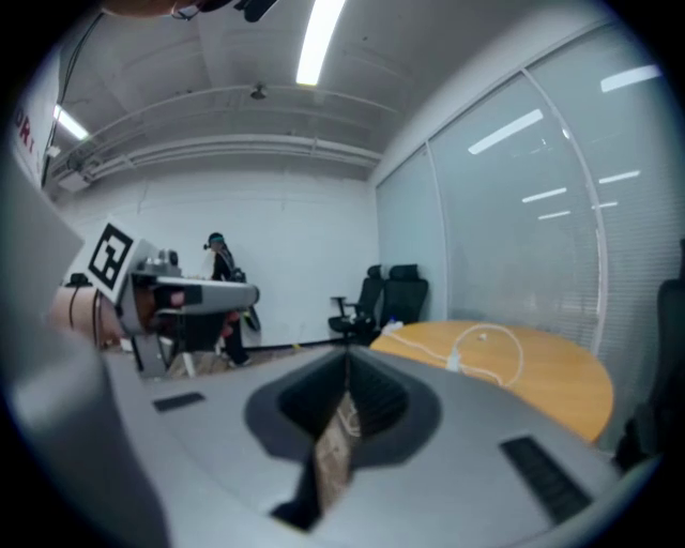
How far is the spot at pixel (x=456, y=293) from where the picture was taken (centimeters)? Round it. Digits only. 112
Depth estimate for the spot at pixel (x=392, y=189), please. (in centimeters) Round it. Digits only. 188
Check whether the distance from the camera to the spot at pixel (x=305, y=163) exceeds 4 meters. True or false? False
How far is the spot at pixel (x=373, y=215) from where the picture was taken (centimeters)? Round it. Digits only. 238
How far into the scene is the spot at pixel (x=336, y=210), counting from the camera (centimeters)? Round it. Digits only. 227
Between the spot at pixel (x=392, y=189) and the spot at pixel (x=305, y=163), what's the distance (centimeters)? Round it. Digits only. 138
